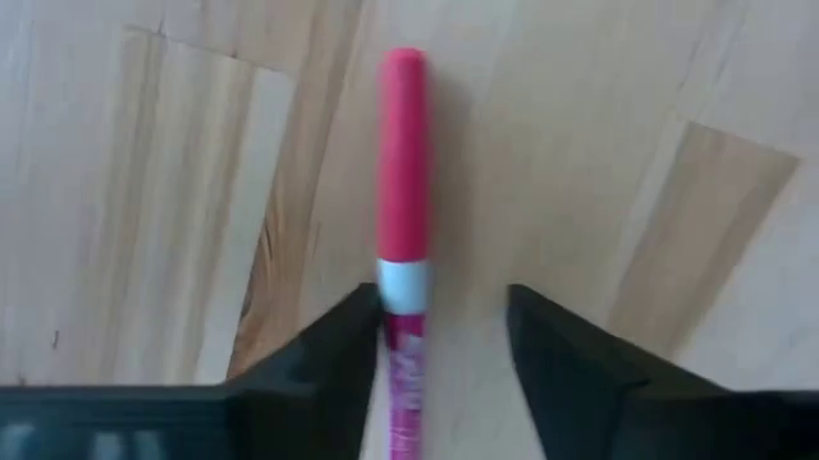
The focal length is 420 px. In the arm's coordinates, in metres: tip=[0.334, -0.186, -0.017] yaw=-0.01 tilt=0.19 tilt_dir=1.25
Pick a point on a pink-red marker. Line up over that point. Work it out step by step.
Pink-red marker: at (403, 192)
Spot straight below the gripper: (450, 306)
Offset right in the image: about -0.013 m
Offset up in the image: about 0.033 m
Image right, in the arm's axes = (cos(yaw), sin(yaw)) = (cos(-0.01), sin(-0.01)) = (1.000, -0.010)
Image up, in the arm's axes = (-sin(yaw), cos(yaw)) = (0.010, 1.000)
Move = offset right * image right + offset up * image up = -0.013 * (1.000, -0.010) + 0.033 * (0.010, 1.000) = (-0.013, 0.033) m
New position = tip + move = (0.334, -0.186) + (-0.013, 0.033) = (0.321, -0.153) m
Length of the move = sqrt((-0.013)^2 + 0.033^2) = 0.035 m
Lined up before moving (within 0.02 m)? 0.035 >= 0.02, so no
